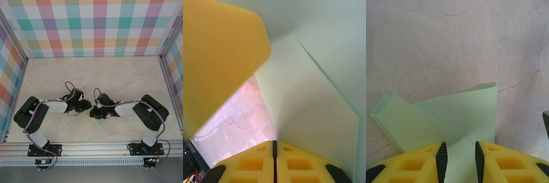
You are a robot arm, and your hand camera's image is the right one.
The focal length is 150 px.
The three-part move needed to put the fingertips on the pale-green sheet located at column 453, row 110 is 4 mm to the left, 22 mm up and 9 mm forward.
